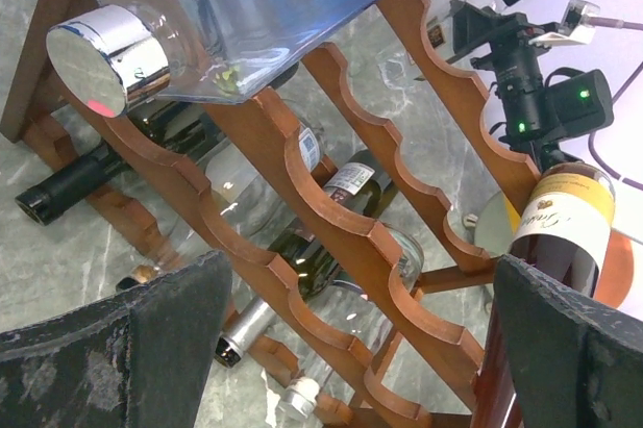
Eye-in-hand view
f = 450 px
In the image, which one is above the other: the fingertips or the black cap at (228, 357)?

The fingertips.

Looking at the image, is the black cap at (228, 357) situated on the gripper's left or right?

Left.

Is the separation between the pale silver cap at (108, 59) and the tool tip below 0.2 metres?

Yes.

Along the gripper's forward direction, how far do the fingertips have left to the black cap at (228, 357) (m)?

0.064 metres.

